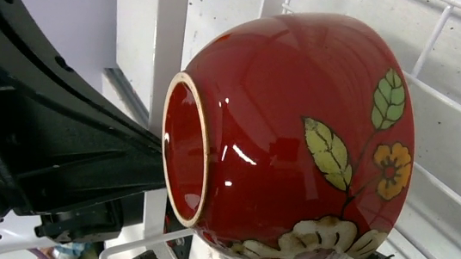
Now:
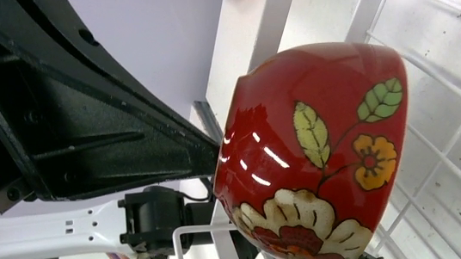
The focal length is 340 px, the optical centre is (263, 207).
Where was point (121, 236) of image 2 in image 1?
[36, 229]
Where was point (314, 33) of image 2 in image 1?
out of view
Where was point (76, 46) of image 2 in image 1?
moved
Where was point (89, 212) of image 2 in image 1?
out of view
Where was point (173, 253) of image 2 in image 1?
[103, 238]
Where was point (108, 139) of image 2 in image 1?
moved
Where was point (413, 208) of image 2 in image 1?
hidden
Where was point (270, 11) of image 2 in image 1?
out of view
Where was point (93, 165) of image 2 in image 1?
moved
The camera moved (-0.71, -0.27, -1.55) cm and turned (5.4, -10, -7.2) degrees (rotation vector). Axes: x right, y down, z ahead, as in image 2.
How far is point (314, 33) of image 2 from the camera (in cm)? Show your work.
In image 1: out of view, so can't triangulate
Estimated depth ~ 30.7 cm
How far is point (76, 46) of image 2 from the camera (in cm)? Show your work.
In image 1: it moved, so can't triangulate
Estimated depth ~ 13.5 cm
